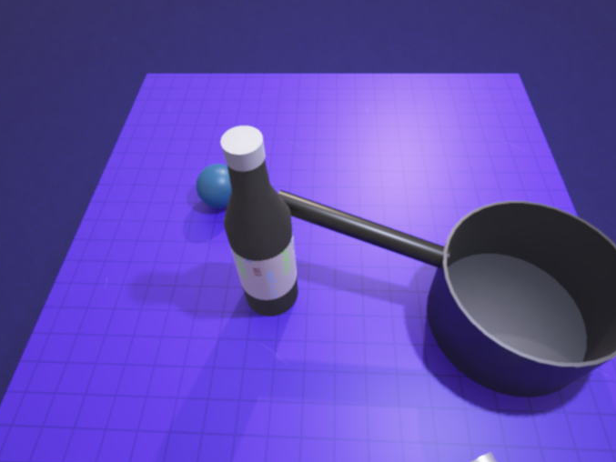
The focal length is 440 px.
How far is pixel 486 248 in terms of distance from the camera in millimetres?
509

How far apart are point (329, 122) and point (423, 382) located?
1.311 ft

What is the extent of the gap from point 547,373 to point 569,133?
1755 millimetres

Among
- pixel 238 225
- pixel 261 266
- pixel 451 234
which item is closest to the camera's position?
pixel 238 225

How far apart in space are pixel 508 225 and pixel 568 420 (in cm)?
19.4

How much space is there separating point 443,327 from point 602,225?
4.637 ft

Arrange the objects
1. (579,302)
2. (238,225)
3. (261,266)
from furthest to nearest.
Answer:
(579,302) > (261,266) > (238,225)

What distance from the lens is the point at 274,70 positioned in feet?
6.917

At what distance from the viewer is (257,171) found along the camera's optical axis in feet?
1.061

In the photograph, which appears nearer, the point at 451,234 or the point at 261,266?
the point at 261,266

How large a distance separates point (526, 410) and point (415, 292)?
152mm

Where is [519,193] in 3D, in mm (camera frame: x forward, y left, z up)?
(574, -277, 50)

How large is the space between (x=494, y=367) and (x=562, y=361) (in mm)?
101

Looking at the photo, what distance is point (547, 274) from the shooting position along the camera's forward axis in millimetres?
499

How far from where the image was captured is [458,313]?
1.267 ft

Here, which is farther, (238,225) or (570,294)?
(570,294)

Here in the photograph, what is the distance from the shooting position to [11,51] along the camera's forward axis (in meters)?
2.274

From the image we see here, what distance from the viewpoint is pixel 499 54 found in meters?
2.135

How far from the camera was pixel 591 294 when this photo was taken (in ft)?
1.476

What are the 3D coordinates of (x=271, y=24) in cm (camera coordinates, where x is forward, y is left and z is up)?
(236.0, 20.0, 112.9)

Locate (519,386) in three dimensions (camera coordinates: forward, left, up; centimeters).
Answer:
(40.3, -19.2, -14.2)

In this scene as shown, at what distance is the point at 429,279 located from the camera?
1.651ft
